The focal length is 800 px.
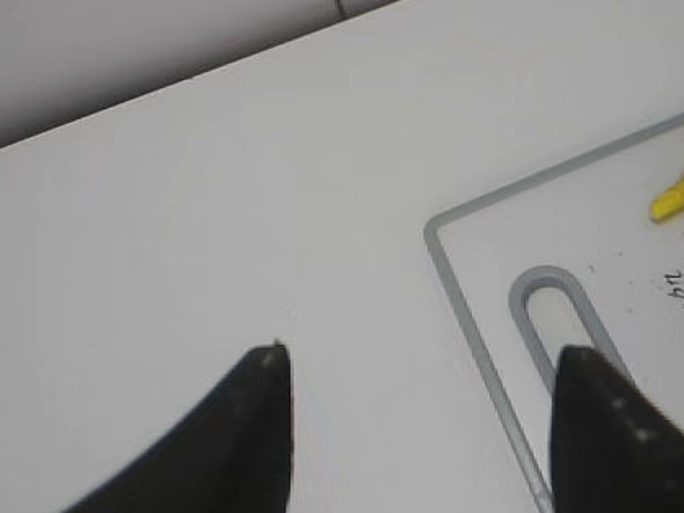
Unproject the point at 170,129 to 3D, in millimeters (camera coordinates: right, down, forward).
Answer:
(-122, -91, 582)

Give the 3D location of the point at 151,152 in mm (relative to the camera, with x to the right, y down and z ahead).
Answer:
(-134, -74, 576)

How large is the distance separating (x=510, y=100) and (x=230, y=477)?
1.489 feet

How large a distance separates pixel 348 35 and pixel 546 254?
238 millimetres

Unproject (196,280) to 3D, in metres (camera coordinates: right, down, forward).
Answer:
(-0.090, 0.014, 0.509)

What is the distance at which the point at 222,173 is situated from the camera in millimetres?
546

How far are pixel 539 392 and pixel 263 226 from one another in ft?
0.670

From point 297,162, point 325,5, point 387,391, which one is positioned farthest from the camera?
point 325,5

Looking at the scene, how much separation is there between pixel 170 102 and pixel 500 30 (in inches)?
9.67

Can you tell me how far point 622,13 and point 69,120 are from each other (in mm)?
421

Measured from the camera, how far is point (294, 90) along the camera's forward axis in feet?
1.857

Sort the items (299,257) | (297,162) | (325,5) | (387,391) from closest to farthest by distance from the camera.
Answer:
(387,391) → (299,257) → (297,162) → (325,5)

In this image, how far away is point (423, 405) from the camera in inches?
16.77

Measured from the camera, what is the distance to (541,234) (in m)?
0.449

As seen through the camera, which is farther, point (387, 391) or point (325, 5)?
point (325, 5)

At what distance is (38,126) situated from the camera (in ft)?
2.100

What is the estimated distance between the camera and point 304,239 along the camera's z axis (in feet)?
1.640

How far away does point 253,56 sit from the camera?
59.5cm

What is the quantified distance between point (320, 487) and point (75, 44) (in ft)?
1.179

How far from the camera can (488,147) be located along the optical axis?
0.493m

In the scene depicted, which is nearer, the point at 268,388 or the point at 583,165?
the point at 268,388

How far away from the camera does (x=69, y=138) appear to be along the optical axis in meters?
0.606

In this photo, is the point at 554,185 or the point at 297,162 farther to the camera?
the point at 297,162
